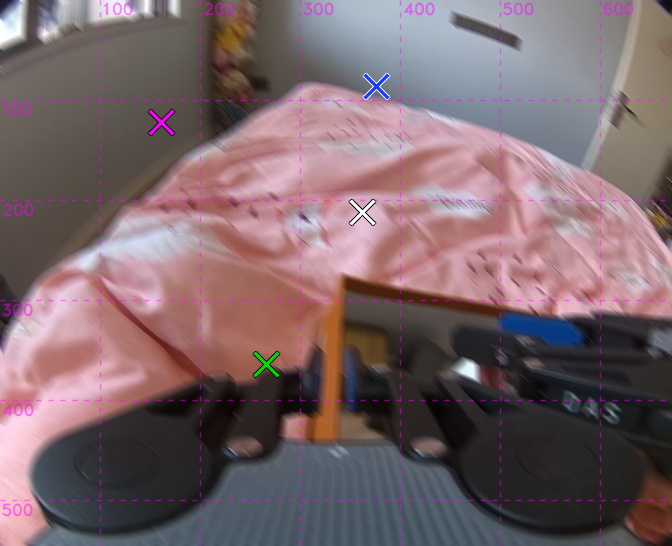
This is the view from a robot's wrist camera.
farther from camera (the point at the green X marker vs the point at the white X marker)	the point at the white X marker
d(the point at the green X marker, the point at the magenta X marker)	1679 mm
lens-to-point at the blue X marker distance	1692 mm
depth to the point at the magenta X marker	1350 mm
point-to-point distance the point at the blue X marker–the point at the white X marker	1654 mm
